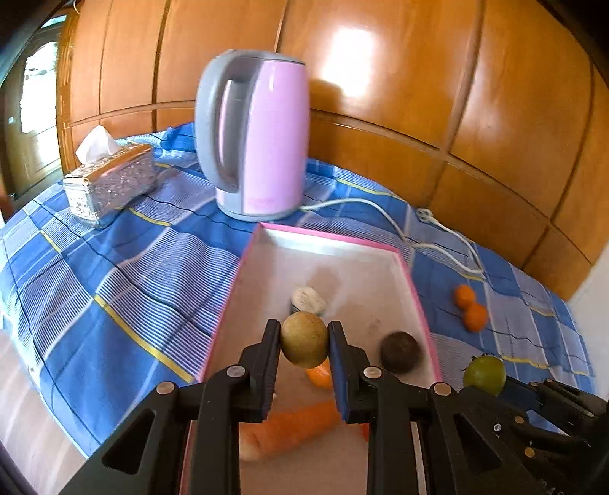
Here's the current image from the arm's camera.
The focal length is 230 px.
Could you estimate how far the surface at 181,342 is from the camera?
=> 17.5 centimetres from the camera.
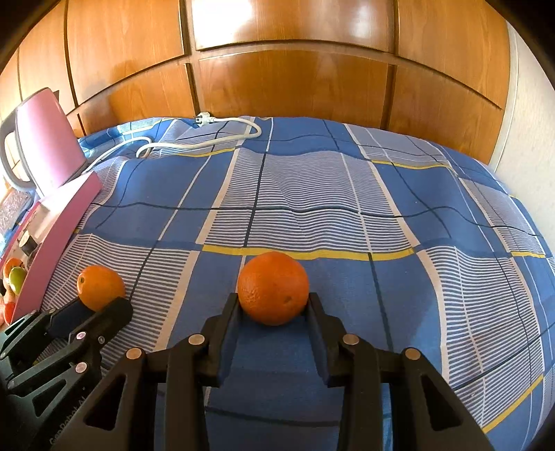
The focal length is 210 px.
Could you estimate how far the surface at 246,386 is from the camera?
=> 8.9 centimetres from the camera.
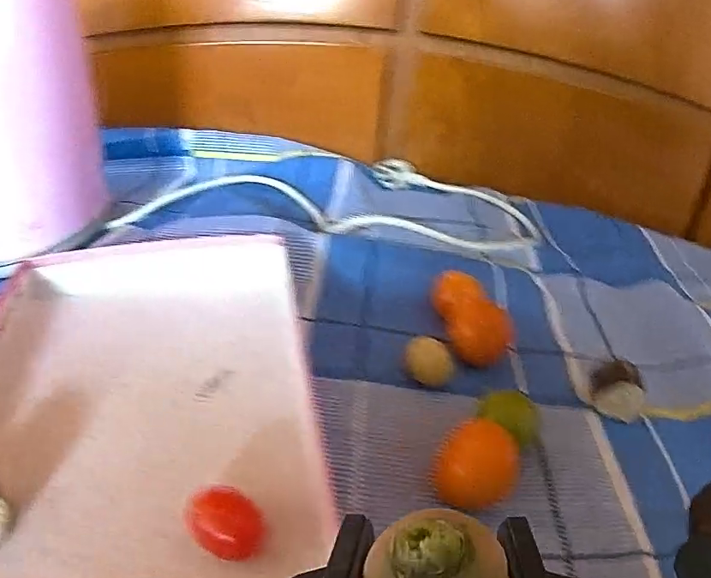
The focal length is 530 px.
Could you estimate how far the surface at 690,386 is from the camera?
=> 30.4 centimetres from the camera.
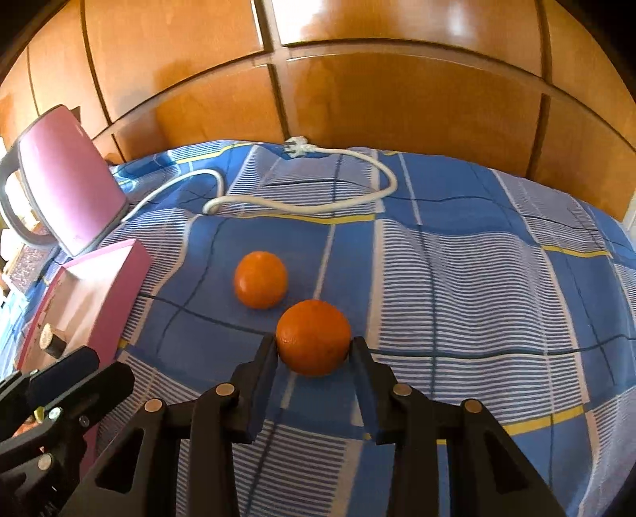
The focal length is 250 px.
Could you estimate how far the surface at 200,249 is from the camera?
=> 19.7 centimetres from the camera.
